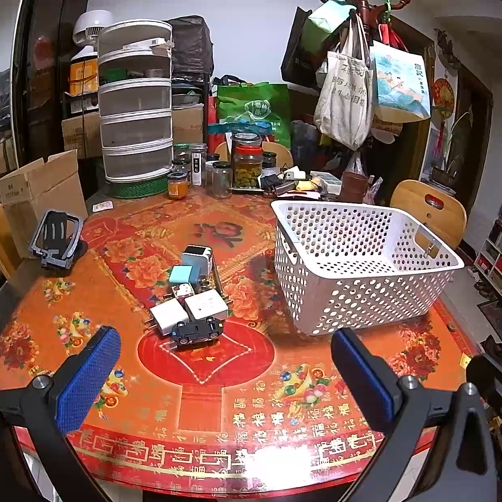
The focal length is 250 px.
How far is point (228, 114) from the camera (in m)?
1.157
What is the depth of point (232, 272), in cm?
45.9
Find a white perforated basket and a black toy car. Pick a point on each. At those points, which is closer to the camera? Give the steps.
White perforated basket: at (351, 265), depth ≈ 46.0 cm
Black toy car: at (191, 332), depth ≈ 30.8 cm
Comparison: 30.8 < 46.0
Closer: black toy car
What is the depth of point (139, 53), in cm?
50.4
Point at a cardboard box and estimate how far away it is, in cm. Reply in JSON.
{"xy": [81, 130], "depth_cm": 98.5}
